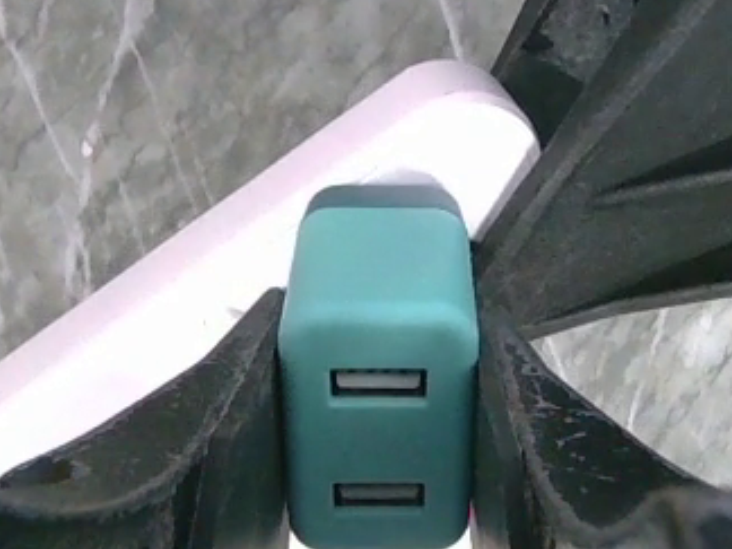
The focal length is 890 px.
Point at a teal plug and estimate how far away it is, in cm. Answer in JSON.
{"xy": [378, 344], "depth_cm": 11.1}
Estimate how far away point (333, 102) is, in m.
0.23
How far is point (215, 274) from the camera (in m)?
0.15
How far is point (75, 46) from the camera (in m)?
0.21
